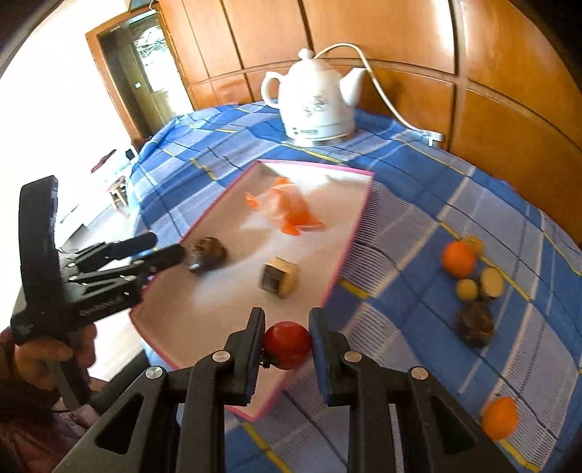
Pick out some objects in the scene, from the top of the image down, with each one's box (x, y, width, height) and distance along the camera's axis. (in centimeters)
1. white electric kettle: [261, 49, 105, 97]; 32.3 cm
2. white tray: [130, 160, 243, 260]; 22.0 cm
3. orange plastic wrapper: [246, 177, 79, 59]; 22.5 cm
4. light brown round object: [462, 235, 23, 22]; 18.5 cm
5. dark brown mushroom: [189, 236, 39, 37]; 23.6 cm
6. orange fruit: [442, 241, 35, 38]; 17.3 cm
7. beige and black block: [260, 257, 39, 41]; 19.0 cm
8. light brown round object: [455, 279, 23, 23]; 16.4 cm

